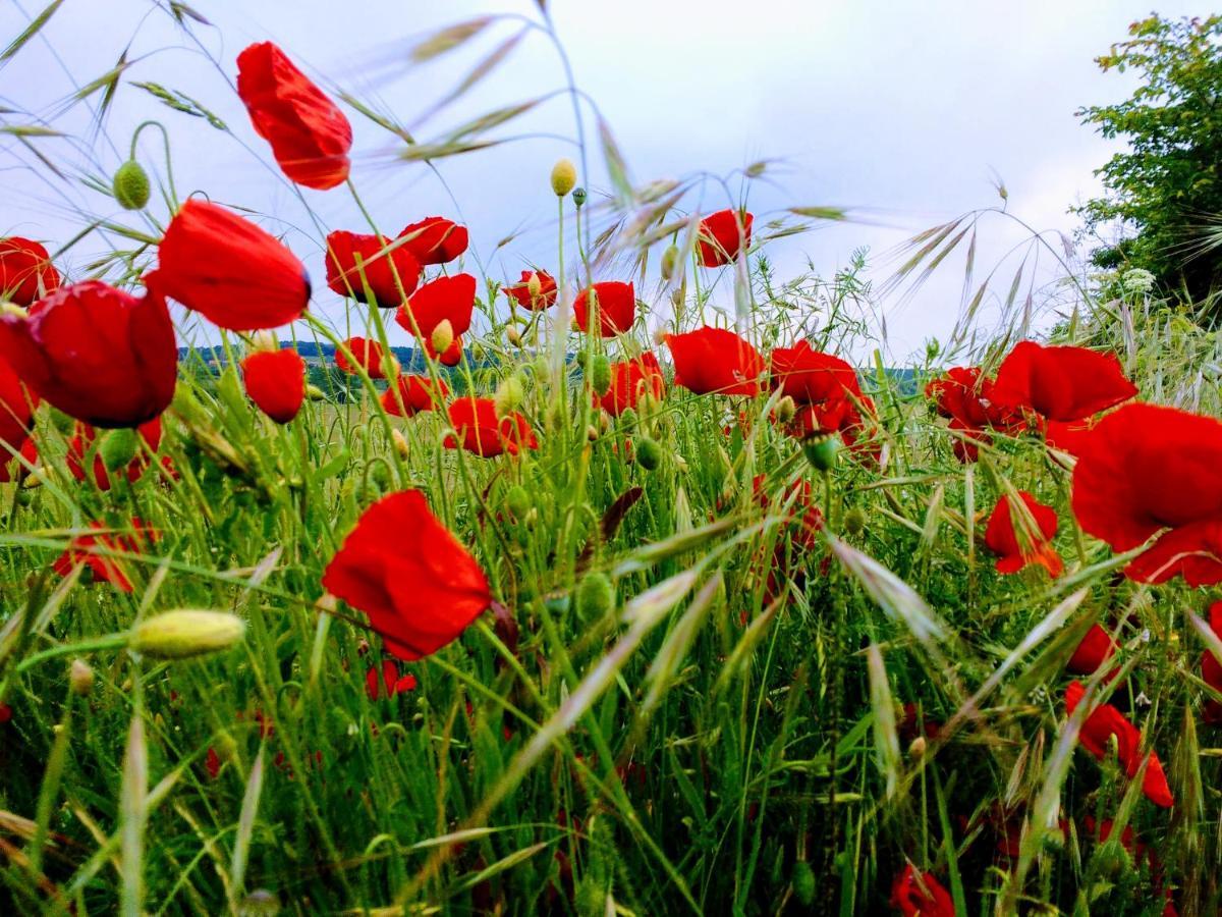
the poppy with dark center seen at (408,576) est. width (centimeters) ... 6
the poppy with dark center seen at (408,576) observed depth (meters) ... 0.35
